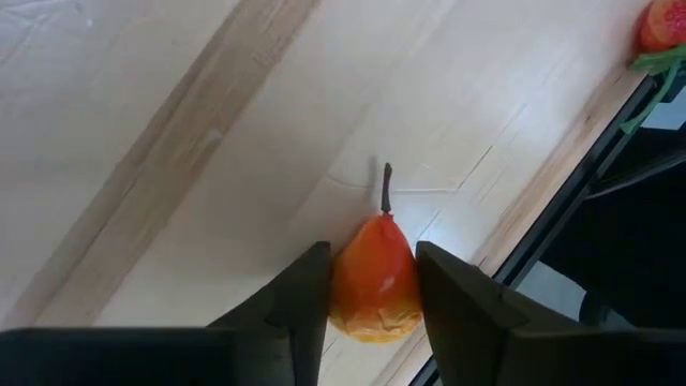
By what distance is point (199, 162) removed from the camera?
77mm

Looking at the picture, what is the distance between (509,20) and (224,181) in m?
0.088

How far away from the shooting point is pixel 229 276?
3.39 inches

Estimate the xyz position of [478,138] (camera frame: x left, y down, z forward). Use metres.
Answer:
(-0.041, -0.018, 0.107)

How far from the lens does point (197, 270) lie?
82 millimetres

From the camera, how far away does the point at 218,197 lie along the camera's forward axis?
0.081m

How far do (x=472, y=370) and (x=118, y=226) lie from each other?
3.09 inches

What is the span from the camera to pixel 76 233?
0.229ft

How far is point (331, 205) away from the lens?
0.095m

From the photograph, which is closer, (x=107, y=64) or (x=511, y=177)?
(x=107, y=64)

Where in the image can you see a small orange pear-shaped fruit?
[373,281]

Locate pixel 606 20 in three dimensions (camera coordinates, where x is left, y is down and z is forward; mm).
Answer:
(-84, -57, 111)

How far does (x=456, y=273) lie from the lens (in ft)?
0.264

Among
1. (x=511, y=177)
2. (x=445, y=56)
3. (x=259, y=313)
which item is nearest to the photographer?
(x=259, y=313)

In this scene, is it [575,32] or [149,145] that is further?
[575,32]

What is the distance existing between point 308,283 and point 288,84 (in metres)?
0.045

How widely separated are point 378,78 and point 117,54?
5.6 cm

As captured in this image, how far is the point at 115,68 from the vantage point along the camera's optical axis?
0.065 metres

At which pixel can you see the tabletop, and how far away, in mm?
[214,161], 78 mm
